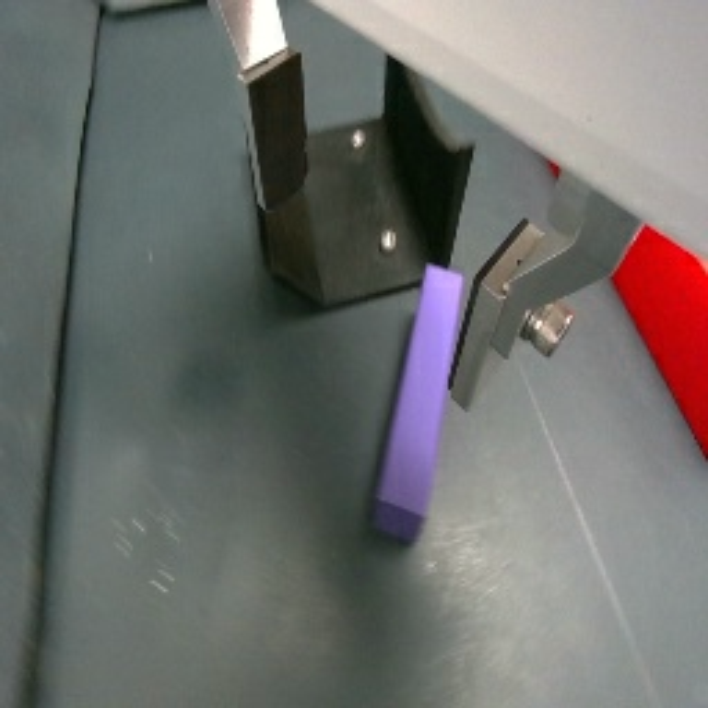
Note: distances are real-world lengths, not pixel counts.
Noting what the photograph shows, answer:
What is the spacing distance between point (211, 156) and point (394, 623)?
0.263 metres

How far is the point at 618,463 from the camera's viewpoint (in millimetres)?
217

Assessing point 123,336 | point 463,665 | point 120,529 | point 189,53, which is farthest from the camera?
point 189,53

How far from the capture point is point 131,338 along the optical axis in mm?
250

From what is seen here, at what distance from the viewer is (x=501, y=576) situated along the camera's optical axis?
0.640 ft

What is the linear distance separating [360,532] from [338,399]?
0.054 metres

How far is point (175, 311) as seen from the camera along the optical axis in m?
0.257

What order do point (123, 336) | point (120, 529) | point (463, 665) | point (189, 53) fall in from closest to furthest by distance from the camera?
point (463, 665) < point (120, 529) < point (123, 336) < point (189, 53)

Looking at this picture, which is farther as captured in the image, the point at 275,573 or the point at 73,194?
the point at 73,194

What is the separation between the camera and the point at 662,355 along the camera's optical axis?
0.235 metres

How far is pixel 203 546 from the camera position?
0.201m

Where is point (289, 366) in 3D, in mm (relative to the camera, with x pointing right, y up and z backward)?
(-32, -5, -241)

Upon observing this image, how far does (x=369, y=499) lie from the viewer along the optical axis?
8.28 inches

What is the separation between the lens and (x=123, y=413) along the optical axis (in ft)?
0.755

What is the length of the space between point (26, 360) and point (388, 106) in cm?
25.1

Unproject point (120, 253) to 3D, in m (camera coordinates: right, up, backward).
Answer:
(-0.146, 0.049, -0.277)

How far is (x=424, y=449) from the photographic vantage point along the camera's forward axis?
18.6 cm

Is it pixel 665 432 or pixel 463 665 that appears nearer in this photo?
pixel 463 665

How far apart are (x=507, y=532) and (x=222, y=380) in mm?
157

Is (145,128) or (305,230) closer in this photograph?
(305,230)

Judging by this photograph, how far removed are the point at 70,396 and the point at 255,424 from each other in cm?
10.4

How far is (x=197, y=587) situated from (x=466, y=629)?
0.120 metres

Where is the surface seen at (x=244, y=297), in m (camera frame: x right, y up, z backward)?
(-0.061, 0.026, -0.261)
